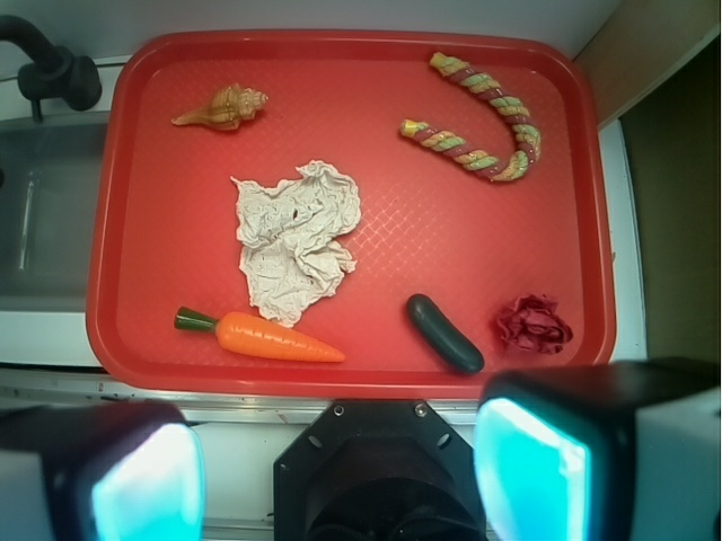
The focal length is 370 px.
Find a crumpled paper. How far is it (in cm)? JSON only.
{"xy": [295, 239], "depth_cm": 27.4}
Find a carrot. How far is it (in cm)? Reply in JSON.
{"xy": [278, 335], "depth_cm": 27.6}
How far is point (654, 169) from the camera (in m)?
0.278
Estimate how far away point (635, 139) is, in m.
0.293
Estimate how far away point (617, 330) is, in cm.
29.1
